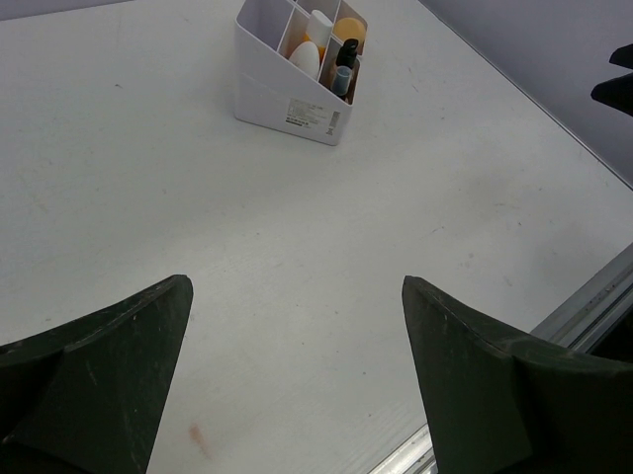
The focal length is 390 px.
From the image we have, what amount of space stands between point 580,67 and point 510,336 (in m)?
0.74

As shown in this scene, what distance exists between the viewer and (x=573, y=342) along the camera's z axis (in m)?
0.44

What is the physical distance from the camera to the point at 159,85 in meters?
0.51

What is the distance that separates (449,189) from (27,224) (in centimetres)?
49.3

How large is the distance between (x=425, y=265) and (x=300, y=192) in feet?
0.56

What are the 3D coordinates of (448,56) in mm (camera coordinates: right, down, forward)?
(244, -322, 673)

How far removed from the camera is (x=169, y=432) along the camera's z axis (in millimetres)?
324

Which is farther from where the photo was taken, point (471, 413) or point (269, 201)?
point (269, 201)

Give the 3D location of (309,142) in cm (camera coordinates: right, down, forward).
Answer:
(0.0, -13.0, 51.3)

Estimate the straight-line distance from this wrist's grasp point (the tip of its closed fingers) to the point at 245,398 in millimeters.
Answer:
240

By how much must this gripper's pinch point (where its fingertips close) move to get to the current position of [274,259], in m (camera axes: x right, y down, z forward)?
(-0.032, 0.003, 0.271)

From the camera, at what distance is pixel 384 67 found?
0.62 metres

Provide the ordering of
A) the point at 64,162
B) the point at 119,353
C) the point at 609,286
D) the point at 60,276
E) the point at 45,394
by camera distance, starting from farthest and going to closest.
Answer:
the point at 609,286, the point at 64,162, the point at 60,276, the point at 119,353, the point at 45,394

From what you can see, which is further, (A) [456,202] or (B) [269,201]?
(A) [456,202]

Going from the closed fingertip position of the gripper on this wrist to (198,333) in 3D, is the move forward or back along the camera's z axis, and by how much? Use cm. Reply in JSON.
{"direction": "forward", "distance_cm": 21.8}

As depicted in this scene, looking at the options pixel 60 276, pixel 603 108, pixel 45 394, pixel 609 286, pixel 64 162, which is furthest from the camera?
pixel 603 108

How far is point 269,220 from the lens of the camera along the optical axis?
44.3 cm

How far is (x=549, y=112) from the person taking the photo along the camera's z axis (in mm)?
671

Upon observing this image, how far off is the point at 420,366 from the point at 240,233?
32.6 centimetres

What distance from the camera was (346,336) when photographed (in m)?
0.39

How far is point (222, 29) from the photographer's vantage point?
1.939ft

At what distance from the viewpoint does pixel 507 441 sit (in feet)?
0.23

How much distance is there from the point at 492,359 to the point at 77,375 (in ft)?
0.28

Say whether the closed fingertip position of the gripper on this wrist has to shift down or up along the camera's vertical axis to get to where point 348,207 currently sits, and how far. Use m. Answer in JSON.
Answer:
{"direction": "up", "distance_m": 0.057}

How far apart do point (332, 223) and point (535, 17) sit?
0.55 meters

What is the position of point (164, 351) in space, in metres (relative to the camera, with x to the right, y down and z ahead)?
(-0.047, 0.036, 0.125)

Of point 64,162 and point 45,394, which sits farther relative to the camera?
point 64,162
